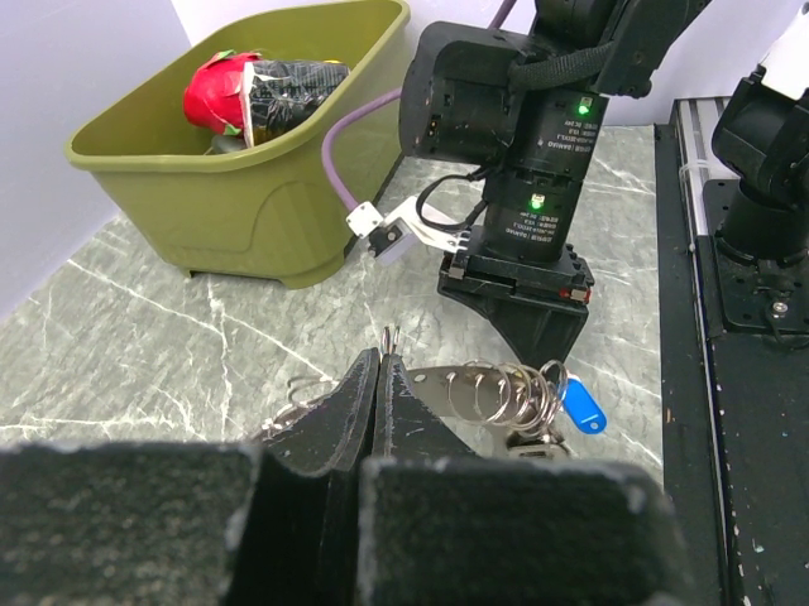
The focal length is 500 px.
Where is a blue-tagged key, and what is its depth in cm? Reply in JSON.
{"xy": [588, 417], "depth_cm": 34.6}
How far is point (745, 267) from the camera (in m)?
0.420
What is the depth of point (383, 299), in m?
0.489
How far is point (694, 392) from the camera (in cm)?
36.7
